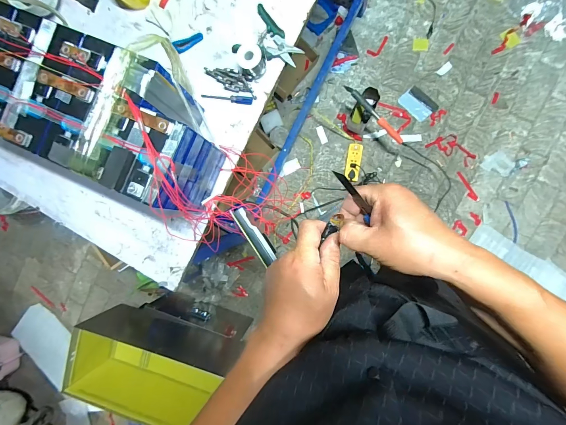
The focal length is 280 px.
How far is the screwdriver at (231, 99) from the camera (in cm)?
66.5
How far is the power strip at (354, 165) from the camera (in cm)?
132.6
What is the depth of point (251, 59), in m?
0.600
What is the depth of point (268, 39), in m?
0.628
